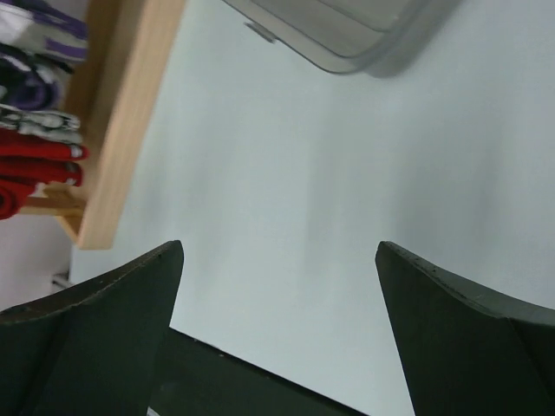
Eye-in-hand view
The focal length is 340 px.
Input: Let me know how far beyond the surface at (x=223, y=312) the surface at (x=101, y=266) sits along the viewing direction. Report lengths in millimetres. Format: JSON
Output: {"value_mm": 201}
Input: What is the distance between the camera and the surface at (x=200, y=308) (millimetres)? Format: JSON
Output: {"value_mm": 446}
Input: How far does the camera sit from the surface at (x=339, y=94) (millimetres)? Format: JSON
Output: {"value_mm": 339}
